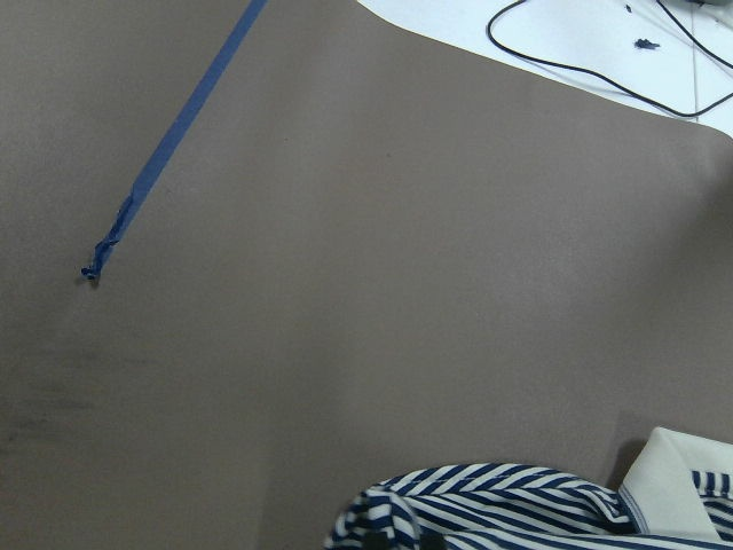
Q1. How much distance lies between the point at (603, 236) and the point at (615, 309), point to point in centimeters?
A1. 4.9 centimeters.

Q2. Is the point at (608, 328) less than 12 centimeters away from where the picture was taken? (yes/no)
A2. No.

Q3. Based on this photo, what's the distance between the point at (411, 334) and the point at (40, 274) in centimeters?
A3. 18.6 centimeters.

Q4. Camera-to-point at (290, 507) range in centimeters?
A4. 23.1 centimeters.

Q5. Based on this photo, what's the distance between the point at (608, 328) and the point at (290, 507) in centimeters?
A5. 19.5 centimeters.

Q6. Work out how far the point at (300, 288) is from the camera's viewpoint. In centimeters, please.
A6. 27.9 centimeters.

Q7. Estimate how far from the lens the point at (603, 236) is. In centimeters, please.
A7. 32.8 centimeters.

